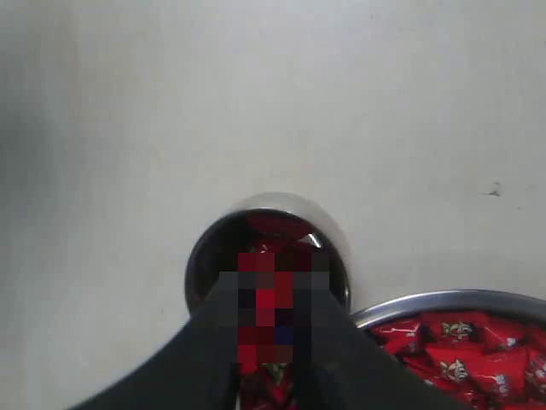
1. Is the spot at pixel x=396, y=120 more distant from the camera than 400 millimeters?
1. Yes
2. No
2. No
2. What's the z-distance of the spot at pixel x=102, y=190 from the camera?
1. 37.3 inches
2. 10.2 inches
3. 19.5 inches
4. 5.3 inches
2. 10.2 inches
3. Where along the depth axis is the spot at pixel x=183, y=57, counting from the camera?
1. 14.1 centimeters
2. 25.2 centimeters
2. 25.2 centimeters
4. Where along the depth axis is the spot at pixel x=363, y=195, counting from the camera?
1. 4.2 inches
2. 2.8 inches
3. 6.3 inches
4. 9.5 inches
4. 9.5 inches
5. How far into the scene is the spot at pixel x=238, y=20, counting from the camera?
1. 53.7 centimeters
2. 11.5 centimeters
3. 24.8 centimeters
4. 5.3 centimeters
3. 24.8 centimeters
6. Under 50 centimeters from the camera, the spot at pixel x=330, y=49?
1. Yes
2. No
1. Yes
